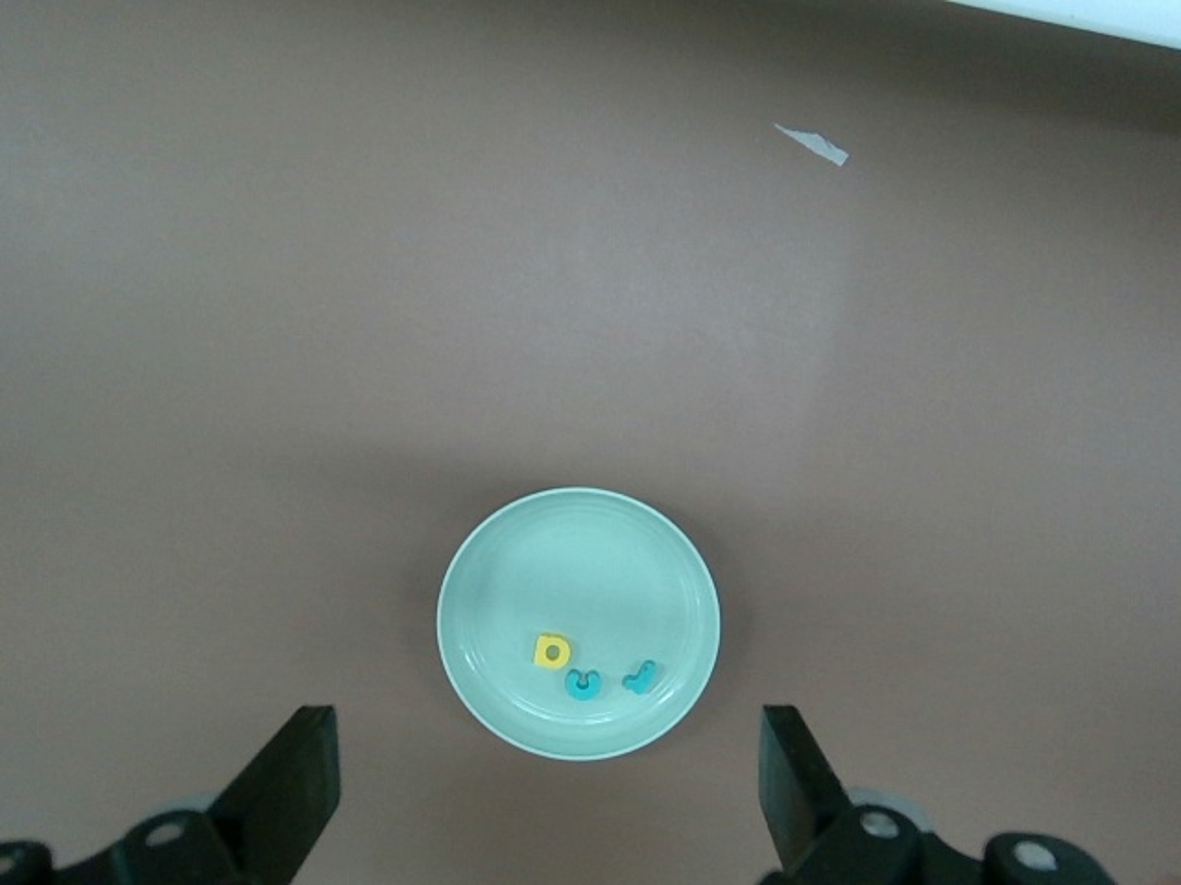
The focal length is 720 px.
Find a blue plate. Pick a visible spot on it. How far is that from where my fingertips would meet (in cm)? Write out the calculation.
Where the fingertips would meet: at (551, 720), depth ≈ 16.4 cm
Blue plate: at (580, 622), depth ≈ 52.0 cm
Ahead = object depth - fingertip depth = 52.0 - 16.4 = 35.6 cm
Right of the fingertips ≈ -0.1 cm
Down from the fingertips ≈ 6.3 cm
Distance = sqrt(ahead^2 + right^2 + down^2) = sqrt(35.6^2 + (-0.1)^2 + 6.3^2) = 36.2 cm
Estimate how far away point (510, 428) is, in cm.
50.9
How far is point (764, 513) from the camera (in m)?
0.513
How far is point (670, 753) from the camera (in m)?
0.533
